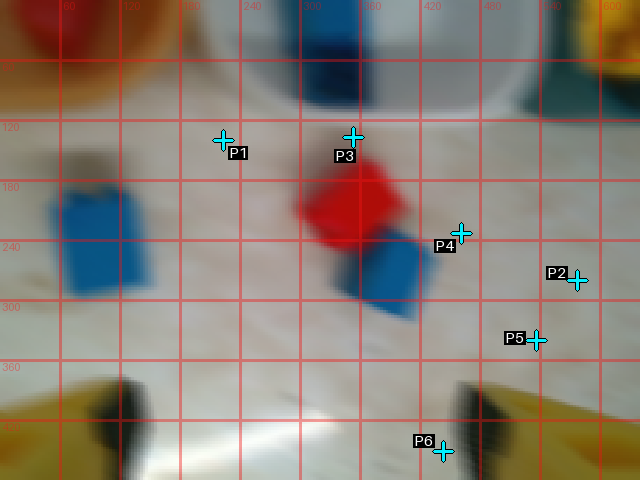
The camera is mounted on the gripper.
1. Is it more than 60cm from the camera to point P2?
no
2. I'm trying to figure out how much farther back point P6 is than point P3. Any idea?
3.9cm
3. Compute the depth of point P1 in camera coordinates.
22.8cm
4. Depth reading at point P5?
32.2cm
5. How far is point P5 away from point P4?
10.2cm
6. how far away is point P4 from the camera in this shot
29.0cm
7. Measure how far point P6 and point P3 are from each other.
20.7cm
